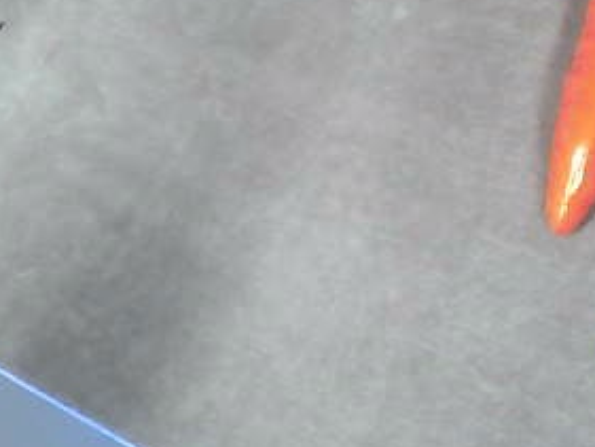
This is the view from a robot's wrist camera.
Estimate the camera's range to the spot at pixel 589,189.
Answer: 356 millimeters
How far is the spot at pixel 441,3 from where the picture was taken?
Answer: 419 millimeters
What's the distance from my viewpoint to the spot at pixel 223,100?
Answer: 443 millimeters
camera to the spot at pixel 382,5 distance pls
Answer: 430 millimeters
